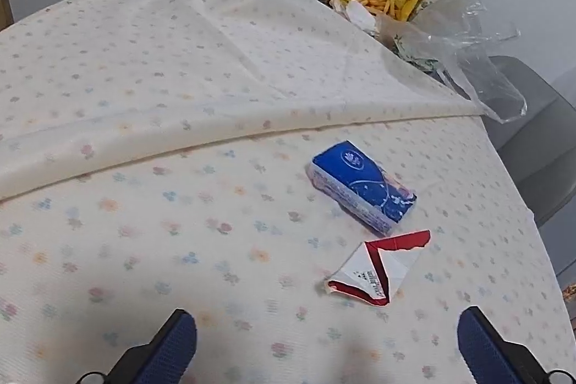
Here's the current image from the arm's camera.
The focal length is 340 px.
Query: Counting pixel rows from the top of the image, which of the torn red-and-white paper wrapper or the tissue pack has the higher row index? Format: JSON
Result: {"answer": "the torn red-and-white paper wrapper"}
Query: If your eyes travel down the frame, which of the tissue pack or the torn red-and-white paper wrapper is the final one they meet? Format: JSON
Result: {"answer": "the torn red-and-white paper wrapper"}
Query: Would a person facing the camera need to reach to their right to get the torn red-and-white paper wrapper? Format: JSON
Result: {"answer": "no"}
